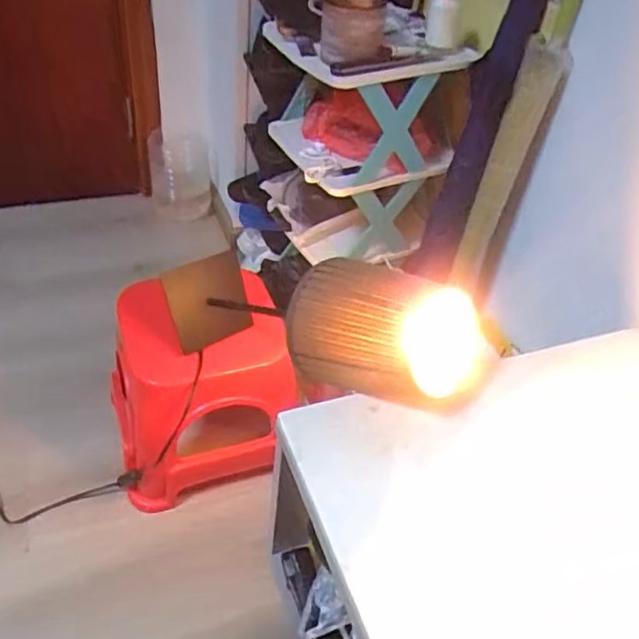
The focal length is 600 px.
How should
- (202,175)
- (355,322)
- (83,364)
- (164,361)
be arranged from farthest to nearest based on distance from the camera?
(202,175) > (83,364) > (164,361) > (355,322)

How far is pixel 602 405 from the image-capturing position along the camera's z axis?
0.683 meters

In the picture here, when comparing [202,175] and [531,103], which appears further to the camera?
[202,175]

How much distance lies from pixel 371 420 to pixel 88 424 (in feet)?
2.129

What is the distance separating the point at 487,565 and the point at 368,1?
2.069ft

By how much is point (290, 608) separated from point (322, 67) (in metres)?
0.688

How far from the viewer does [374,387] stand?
0.602 m

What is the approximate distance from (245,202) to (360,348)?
0.680 metres

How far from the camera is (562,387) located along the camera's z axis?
0.680m

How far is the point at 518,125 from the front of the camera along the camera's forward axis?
78.0 cm

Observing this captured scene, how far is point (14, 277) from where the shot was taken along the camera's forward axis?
1230mm

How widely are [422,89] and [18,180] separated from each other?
3.106 ft

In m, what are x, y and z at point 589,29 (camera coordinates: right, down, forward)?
(0.340, -0.366, 0.752)

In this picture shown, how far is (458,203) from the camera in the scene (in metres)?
0.959

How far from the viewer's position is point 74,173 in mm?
1331

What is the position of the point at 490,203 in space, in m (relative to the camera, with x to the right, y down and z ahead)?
(0.248, -0.168, 0.863)

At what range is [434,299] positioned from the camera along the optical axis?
0.542 meters

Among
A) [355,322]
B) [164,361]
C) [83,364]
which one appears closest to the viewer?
[355,322]

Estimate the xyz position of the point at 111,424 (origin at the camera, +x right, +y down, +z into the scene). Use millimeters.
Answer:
(-367, 185, 1055)

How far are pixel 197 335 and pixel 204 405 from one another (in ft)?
0.386

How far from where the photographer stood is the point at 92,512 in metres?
0.938

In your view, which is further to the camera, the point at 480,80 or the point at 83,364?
the point at 83,364

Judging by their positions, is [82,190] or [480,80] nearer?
[480,80]
